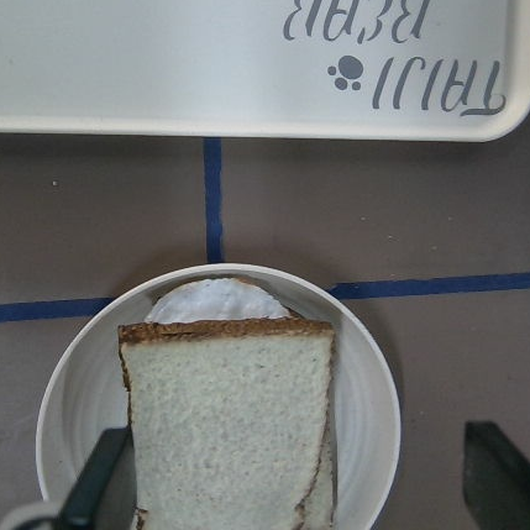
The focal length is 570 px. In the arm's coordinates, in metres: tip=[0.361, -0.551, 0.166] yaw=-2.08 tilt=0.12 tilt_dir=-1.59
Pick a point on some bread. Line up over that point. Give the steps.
Bread: pixel (230, 393)
Going straight down, the gripper lands at: (252, 341)
Gap right in the picture: about -0.012 m
Gap up in the picture: about -0.028 m
Picture right, in the arm's axes = (cos(yaw), sin(yaw)) = (cos(-2.08), sin(-2.08)) = (-0.487, -0.873)
Picture up, in the arm's axes = (-sin(yaw), cos(yaw)) = (0.873, -0.487)
Move = gap right * picture right + gap up * picture up = -0.012 * (-0.487, -0.873) + (-0.028) * (0.873, -0.487) = (-0.019, 0.024) m
New position = tip + move = (0.361, -0.551) + (-0.019, 0.024) = (0.342, -0.527) m
Length of the move = sqrt((-0.019)^2 + 0.024^2) = 0.031 m
Already lined up (within 0.02 m)? 0.031 >= 0.02, so no
